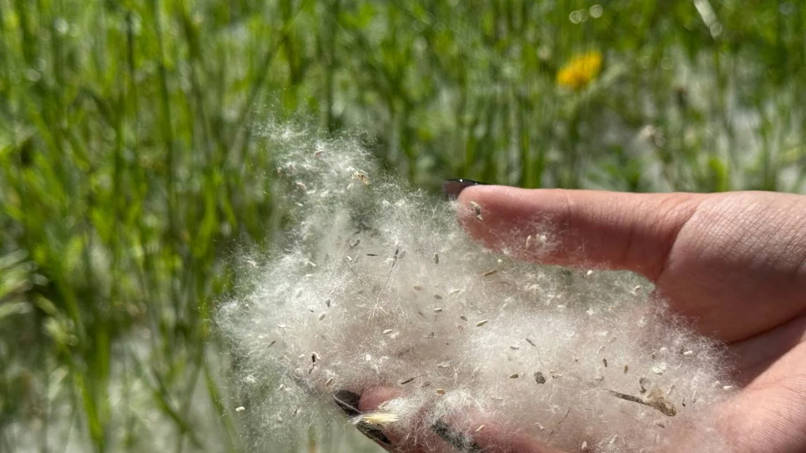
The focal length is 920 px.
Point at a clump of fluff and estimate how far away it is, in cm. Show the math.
Pixel: (452, 323)
Edges: (247, 263), (726, 396)
Size in the image = √((726 − 247)² + (396 − 263)²) = 497 px
Physical size ≈ 13.0 cm
Depth = focal length × physical size / size in the image = 920 × 13.0 / 497 = 24.1 cm
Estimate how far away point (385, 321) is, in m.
0.238
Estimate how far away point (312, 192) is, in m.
0.252
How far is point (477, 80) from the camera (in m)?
0.322
